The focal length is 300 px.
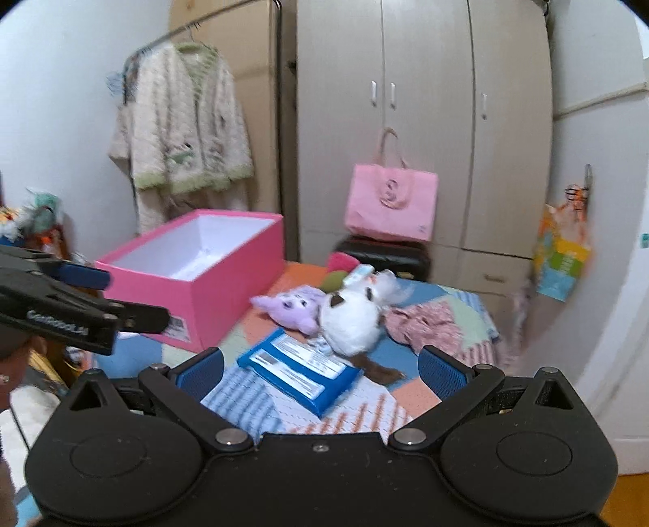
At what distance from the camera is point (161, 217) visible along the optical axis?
107.3 centimetres

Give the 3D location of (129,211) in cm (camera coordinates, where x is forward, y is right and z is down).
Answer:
(146.5, -110.0, -40.6)

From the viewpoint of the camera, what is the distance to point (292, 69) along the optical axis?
126.1cm

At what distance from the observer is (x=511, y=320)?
3.588 feet

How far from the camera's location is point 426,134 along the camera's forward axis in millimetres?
1004

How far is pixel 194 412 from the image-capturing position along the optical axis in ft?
0.203

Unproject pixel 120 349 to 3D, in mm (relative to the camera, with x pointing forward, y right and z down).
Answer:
(360, -287, 98)

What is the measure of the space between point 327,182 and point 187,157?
1.897 feet

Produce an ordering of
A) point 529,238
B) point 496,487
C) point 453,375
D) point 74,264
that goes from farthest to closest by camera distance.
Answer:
point 529,238
point 74,264
point 453,375
point 496,487

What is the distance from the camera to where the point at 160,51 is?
0.788m

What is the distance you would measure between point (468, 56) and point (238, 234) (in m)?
1.075

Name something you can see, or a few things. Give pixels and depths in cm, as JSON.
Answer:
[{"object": "fluffy cardigan", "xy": [182, 129], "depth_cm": 97.0}, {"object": "black case", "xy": [383, 255], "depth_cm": 104.5}, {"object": "beige wardrobe", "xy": [426, 121], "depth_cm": 97.9}, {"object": "white plush", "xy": [350, 318], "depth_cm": 35.4}, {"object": "blue wipes pack", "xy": [298, 371], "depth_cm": 32.4}, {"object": "patchwork mat", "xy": [252, 405], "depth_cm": 29.6}]

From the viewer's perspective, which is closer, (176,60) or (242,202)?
(176,60)

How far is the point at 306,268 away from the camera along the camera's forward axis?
60.8 centimetres

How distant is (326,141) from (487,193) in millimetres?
678

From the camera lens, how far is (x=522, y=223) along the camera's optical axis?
1.027m

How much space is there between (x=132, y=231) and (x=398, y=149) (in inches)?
58.67

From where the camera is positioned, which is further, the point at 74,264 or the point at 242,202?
the point at 242,202
